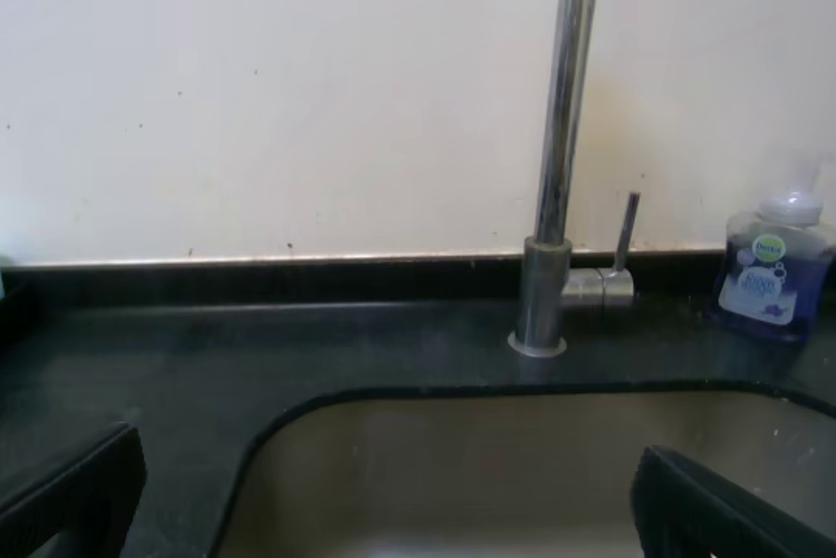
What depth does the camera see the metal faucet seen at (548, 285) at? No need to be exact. Approx. 39 centimetres
